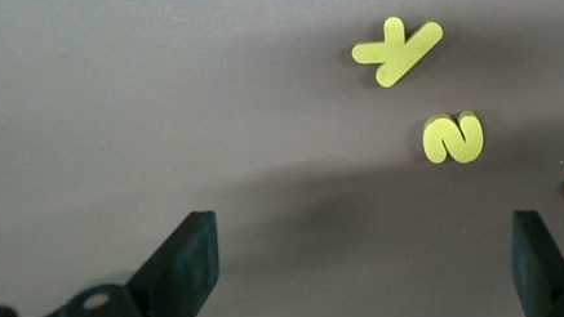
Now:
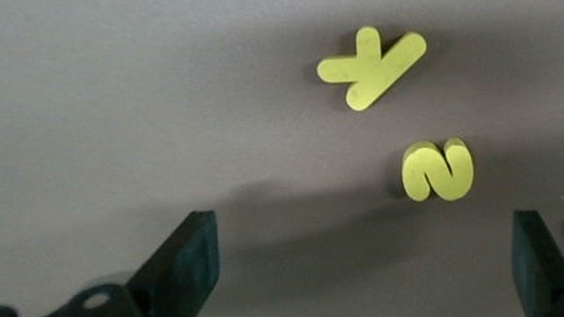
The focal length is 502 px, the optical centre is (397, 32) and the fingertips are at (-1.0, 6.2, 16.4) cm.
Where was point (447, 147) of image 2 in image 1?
[461, 118]
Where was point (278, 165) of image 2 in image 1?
[318, 134]
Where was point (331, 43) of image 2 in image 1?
[363, 30]
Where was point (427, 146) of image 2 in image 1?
[444, 117]
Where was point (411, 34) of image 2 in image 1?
[429, 22]
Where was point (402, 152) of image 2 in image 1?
[423, 122]
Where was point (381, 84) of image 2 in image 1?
[405, 64]
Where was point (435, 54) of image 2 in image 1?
[450, 39]
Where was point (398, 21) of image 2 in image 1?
[418, 12]
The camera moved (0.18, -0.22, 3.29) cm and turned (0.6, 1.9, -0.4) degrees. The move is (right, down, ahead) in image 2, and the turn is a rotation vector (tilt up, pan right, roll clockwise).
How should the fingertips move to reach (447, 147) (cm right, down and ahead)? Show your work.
Match in image 1: (461, 118)
Lens distortion: small
Without the rotation = (461, 118) rotated by (-0.6, -1.9, 0.4) degrees = (444, 123)
Shift in y = 123 - 147 = -24 px
Pixels from centre = 123 - 32 = 91 px
Depth = (focal length * move down - pixels from centre * move ahead) / shift = (502 * (-0.22) - 91 * 3.29) / (-24) = (-110.44 - 299.39) / (-24) = -409.83 / (-24) = 17.1 cm
Right of the camera = (x - centre x) * depth / focal length = (447 - 397) * 17.1 / 502 = 1.7 cm
Down from the camera = (y - centre y) * depth / focal length = (147 - 32) * 17.1 / 502 = 3.9 cm
From the fingertips = (right, down, depth) - fingertips = (1.7, 3.9, 17.1) - (-1.0, 6.2, 16.4) = (2.7, -2.3, 0.7) cm
Between the fingers? no
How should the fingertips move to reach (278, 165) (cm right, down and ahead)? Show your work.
Match in image 1: (318, 134)
Lens distortion: small
Without the rotation = (318, 134) rotated by (-0.6, -1.9, 0.4) degrees = (300, 139)
Shift in y = 139 - 165 = -26 px
Pixels from centre = 139 - 32 = 107 px
Depth = (focal length * move down - pixels from centre * move ahead) / shift = (502 * (-0.22) - 107 * 3.29) / (-26) = (-110.44 - 352.03) / (-26) = -462.47 / (-26) = 17.8 cm
Right of the camera = (x - centre x) * depth / focal length = (278 - 397) * 17.8 / 502 = -4.2 cm
Down from the camera = (y - centre y) * depth / focal length = (165 - 32) * 17.8 / 502 = 4.7 cm
From the fingertips = (right, down, depth) - fingertips = (-4.2, 4.7, 17.8) - (-1.0, 6.2, 16.4) = (-3.2, -1.5, 1.4) cm
Between the fingers? maybe
